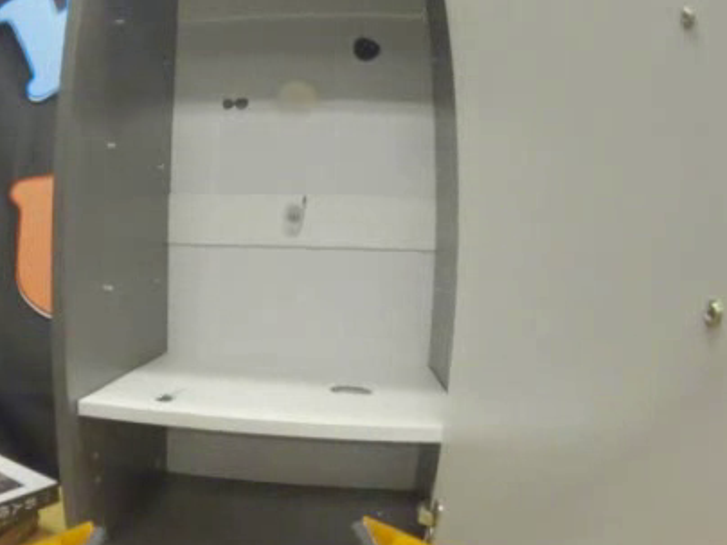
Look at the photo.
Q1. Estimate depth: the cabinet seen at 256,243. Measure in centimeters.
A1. The cabinet seen at 256,243 sits about 76.5 cm away.

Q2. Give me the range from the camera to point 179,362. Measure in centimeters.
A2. I'd estimate 71.6 cm.

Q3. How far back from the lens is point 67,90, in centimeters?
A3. Close to 45.6 cm.

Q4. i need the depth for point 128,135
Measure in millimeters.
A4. That's 597 mm.

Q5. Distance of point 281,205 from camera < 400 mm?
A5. nope

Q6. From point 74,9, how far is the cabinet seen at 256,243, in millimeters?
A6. Roughly 416 mm in a straight line.

